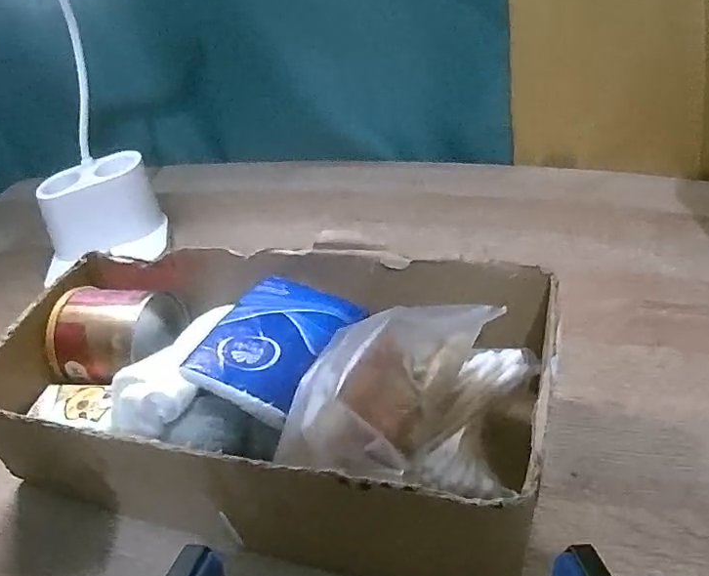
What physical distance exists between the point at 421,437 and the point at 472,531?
4.7cm

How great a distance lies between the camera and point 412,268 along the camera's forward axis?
267mm

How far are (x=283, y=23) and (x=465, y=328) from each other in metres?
0.38

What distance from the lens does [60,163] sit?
2.156 feet

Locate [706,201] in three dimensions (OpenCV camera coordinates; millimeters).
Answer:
(282, -81, 428)

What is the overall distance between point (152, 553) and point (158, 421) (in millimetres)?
58

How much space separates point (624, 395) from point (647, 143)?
0.28 metres

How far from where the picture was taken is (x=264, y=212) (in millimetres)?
492

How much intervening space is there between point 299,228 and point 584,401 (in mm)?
261

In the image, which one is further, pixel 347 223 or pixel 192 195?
pixel 192 195

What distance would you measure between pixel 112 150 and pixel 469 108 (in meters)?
0.39

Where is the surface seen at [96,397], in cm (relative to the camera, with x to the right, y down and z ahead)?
(-12.8, 5.0, 27.6)

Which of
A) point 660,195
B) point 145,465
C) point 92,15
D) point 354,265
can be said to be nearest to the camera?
point 145,465

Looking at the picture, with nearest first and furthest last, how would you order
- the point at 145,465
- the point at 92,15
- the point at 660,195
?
1. the point at 145,465
2. the point at 660,195
3. the point at 92,15

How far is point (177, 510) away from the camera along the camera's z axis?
0.22m

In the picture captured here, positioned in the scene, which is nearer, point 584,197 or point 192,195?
point 584,197

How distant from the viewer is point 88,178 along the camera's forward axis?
1.423ft

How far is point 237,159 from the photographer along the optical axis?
0.60 m

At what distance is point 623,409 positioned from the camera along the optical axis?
264 millimetres

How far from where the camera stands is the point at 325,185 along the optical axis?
0.52m

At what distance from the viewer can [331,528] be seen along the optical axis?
19.0cm

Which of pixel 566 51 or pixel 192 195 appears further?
pixel 192 195

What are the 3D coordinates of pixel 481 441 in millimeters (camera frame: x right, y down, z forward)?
(47, 56, 213)
